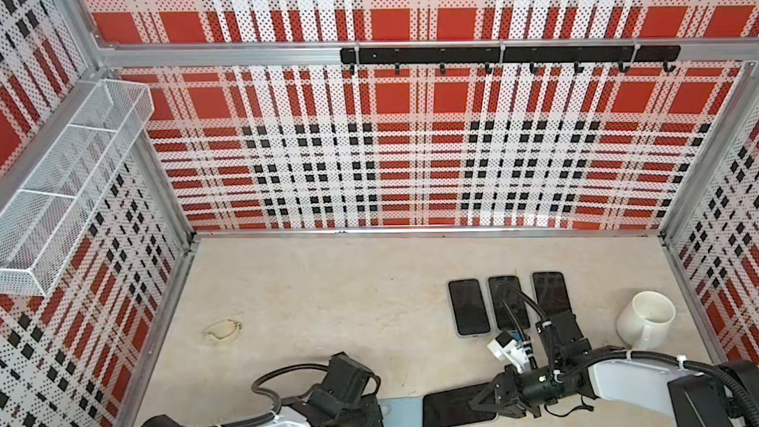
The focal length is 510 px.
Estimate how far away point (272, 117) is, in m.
1.04
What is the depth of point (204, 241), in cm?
123.3
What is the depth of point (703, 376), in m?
0.54
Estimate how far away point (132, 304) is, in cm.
105.4
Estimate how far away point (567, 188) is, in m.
1.20
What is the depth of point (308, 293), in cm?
113.0
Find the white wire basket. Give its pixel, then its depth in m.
(28, 238), 0.708 m
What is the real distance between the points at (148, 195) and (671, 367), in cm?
106.3
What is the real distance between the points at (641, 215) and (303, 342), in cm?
84.9
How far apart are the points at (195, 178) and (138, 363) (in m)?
0.42
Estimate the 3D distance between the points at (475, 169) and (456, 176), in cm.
4.5
